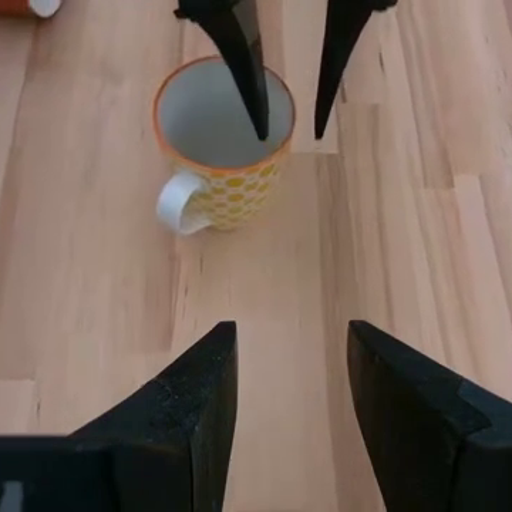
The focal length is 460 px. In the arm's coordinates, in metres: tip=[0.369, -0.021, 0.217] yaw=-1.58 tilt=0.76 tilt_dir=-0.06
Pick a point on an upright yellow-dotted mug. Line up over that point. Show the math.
Upright yellow-dotted mug: pixel (224, 145)
Going straight down, the gripper lands at: (257, 416)
Error right in the image ~ -0.026 m
Error up in the image ~ 0.167 m
Image right, in the arm's axes = (cos(yaw), sin(yaw)) = (cos(-1.58), sin(-1.58)) = (-0.009, -1.000)
Image up, in the arm's axes = (-sin(yaw), cos(yaw)) = (1.000, -0.009)
Move = error right * image right + error up * image up = -0.026 * (-0.009, -1.000) + 0.167 * (1.000, -0.009) = (0.167, 0.024) m
New position = tip + move = (0.369, -0.021) + (0.167, 0.024) = (0.536, 0.003) m
Length of the move = sqrt(0.167**2 + 0.024**2) = 0.169 m
Lined up already (within 0.02 m)? 0.169 >= 0.02, so no
